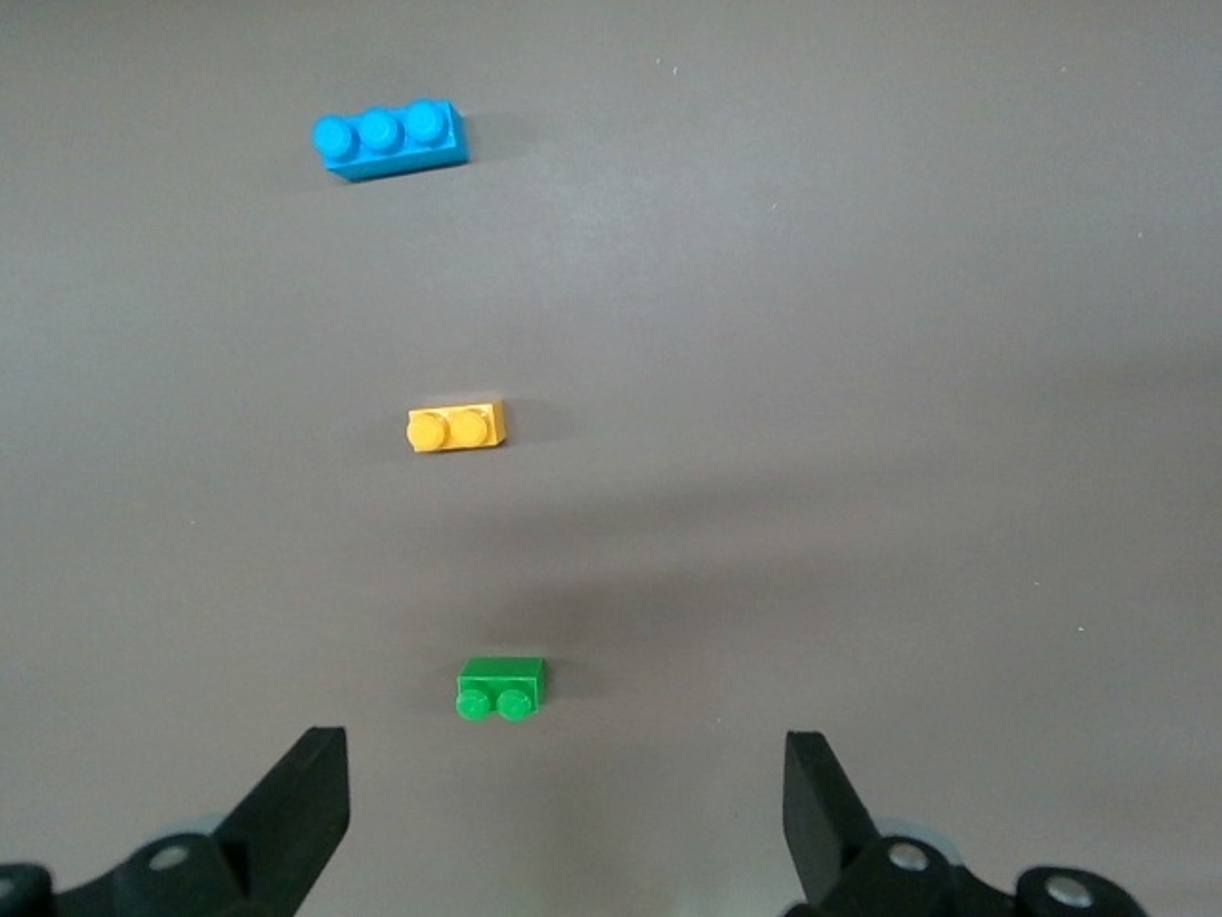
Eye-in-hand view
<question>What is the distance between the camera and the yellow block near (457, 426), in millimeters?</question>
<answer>approximately 535 mm</answer>
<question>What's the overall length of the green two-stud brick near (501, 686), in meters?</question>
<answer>approximately 0.068 m</answer>
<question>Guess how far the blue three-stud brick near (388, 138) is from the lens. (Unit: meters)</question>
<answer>approximately 0.499 m</answer>
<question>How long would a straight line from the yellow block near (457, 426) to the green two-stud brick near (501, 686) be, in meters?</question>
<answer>approximately 0.206 m</answer>
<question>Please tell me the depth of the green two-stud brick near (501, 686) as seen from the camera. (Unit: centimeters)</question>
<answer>approximately 57.6 cm</answer>
